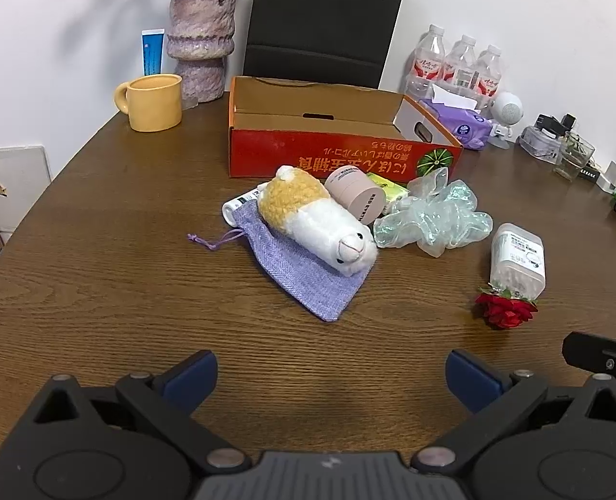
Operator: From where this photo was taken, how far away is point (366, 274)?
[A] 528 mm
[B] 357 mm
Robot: B
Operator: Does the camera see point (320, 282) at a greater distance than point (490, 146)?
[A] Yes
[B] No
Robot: B
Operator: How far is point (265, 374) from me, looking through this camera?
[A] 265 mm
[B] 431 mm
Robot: A
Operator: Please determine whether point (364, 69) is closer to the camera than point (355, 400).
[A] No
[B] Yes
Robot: A
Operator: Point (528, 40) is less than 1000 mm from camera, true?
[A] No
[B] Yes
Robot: B
